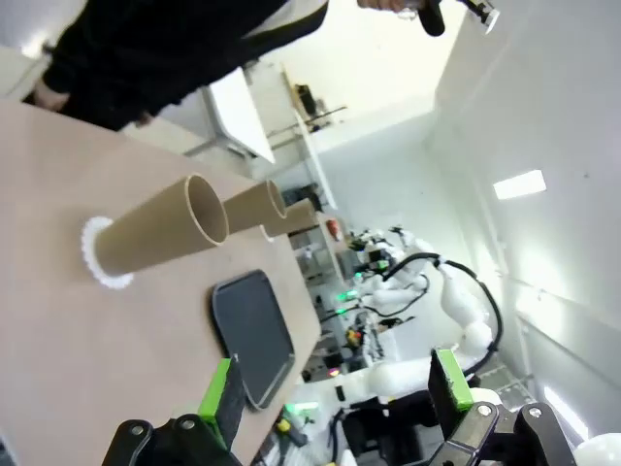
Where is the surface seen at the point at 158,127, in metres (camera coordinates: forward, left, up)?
(2.421, 1.155, 0.838)

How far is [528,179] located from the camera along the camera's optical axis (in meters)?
2.752

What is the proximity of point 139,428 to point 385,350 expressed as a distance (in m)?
2.765

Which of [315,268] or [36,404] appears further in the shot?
[315,268]

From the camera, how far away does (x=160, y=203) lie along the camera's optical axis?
1.159 ft

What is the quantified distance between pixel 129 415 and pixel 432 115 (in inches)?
177.19

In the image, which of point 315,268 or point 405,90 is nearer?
point 315,268

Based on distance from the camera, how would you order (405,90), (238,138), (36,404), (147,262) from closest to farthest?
(36,404) → (147,262) → (238,138) → (405,90)

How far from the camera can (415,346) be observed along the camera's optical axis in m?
2.576

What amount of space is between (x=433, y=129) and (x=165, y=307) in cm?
487.3

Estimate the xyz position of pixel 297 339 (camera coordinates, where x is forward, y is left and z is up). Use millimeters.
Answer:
(1007, 40, -296)

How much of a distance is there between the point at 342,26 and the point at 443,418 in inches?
233.63

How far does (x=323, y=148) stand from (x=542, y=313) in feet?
10.296

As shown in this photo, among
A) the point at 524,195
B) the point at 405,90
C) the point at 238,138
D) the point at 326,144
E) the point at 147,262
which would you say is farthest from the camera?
the point at 405,90

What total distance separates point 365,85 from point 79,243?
5.142 meters

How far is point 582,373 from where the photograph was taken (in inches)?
96.34

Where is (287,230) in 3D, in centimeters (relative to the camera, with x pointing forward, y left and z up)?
(108.2, 7.2, 2.4)

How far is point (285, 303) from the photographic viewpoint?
1.029m

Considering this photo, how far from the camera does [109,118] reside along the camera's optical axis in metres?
0.683

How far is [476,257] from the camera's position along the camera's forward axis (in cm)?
471.4

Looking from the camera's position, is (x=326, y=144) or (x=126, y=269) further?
(x=326, y=144)

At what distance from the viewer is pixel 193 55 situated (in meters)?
0.640

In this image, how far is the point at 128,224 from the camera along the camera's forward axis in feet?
1.209
